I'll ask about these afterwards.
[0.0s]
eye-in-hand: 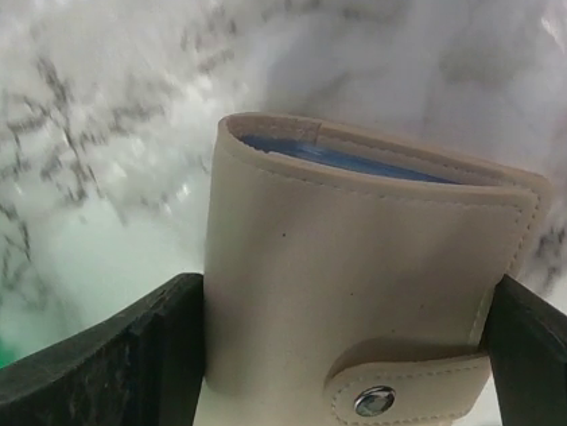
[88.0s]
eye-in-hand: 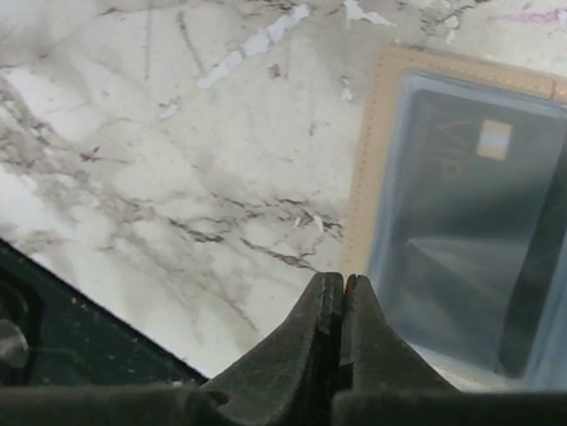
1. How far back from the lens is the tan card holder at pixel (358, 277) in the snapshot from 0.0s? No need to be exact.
The photo places the tan card holder at pixel (358, 277) in the snapshot from 0.0s at a depth of 0.12 metres.
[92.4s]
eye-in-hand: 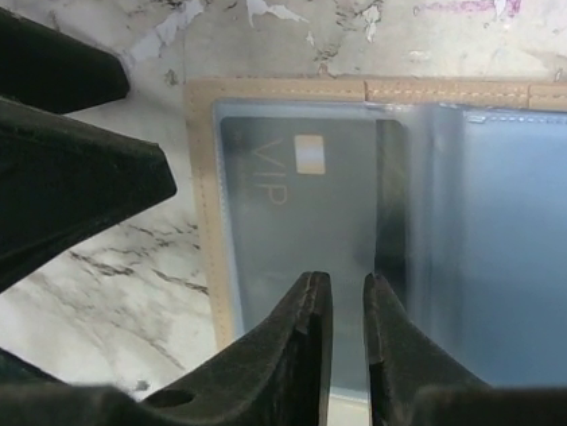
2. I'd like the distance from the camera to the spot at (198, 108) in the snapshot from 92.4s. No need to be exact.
Seen from the camera, the spot at (198, 108) in the snapshot from 92.4s lies at a depth of 0.19 metres.
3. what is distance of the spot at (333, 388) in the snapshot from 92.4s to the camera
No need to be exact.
The spot at (333, 388) in the snapshot from 92.4s lies at roughly 0.19 metres from the camera.
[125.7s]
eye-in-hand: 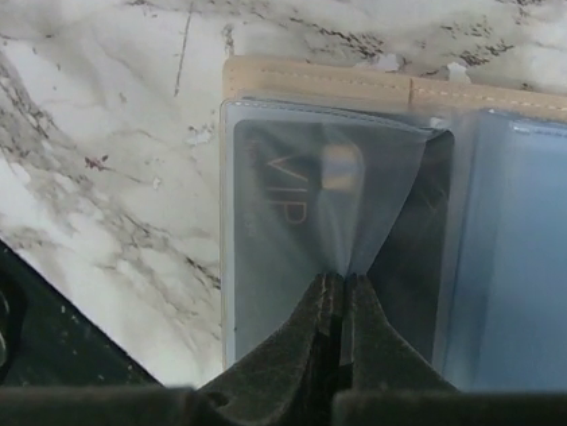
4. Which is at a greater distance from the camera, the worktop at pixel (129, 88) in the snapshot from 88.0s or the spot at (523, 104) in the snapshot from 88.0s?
Of the worktop at pixel (129, 88) in the snapshot from 88.0s and the spot at (523, 104) in the snapshot from 88.0s, the camera is farther from the worktop at pixel (129, 88) in the snapshot from 88.0s.
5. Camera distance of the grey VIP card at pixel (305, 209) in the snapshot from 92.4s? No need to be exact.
Along the camera's viewing axis, the grey VIP card at pixel (305, 209) in the snapshot from 92.4s is 0.17 metres out.
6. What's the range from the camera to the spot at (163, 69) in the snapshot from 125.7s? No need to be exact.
The distance between the lens and the spot at (163, 69) in the snapshot from 125.7s is 0.21 metres.
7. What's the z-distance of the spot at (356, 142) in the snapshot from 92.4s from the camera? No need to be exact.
The camera's distance to the spot at (356, 142) in the snapshot from 92.4s comes out to 0.16 metres.
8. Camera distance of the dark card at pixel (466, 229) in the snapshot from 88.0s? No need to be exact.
The depth of the dark card at pixel (466, 229) in the snapshot from 88.0s is 0.19 metres.
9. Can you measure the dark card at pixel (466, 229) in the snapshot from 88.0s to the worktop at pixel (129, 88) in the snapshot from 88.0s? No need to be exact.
The straight-line distance between the dark card at pixel (466, 229) in the snapshot from 88.0s and the worktop at pixel (129, 88) in the snapshot from 88.0s is 0.16 metres.
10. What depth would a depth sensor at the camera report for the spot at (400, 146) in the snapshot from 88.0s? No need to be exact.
The spot at (400, 146) in the snapshot from 88.0s has a depth from the camera of 0.19 metres.
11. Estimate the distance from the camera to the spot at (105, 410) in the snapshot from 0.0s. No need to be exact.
Relative to the camera, the spot at (105, 410) in the snapshot from 0.0s sits at a depth of 0.09 metres.
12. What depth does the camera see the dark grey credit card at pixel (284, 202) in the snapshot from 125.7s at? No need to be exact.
The estimated depth of the dark grey credit card at pixel (284, 202) in the snapshot from 125.7s from the camera is 0.15 metres.
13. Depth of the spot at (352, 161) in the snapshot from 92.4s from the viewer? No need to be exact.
The camera is separated from the spot at (352, 161) in the snapshot from 92.4s by 0.16 metres.
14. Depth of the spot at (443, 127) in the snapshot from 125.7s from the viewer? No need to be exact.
The z-distance from the camera to the spot at (443, 127) in the snapshot from 125.7s is 0.14 metres.
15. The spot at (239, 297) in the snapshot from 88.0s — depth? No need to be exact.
The depth at the spot at (239, 297) in the snapshot from 88.0s is 0.25 metres.
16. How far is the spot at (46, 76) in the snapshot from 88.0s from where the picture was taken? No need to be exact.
The spot at (46, 76) in the snapshot from 88.0s lies at roughly 0.29 metres from the camera.
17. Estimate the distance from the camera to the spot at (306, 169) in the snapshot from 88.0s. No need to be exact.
The spot at (306, 169) in the snapshot from 88.0s has a depth from the camera of 0.22 metres.
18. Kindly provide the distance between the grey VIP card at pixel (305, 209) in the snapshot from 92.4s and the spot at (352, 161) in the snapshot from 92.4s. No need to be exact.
The direct distance between the grey VIP card at pixel (305, 209) in the snapshot from 92.4s and the spot at (352, 161) in the snapshot from 92.4s works out to 0.02 metres.
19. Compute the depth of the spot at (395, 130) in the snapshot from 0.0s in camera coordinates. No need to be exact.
The z-distance from the camera to the spot at (395, 130) in the snapshot from 0.0s is 0.13 metres.
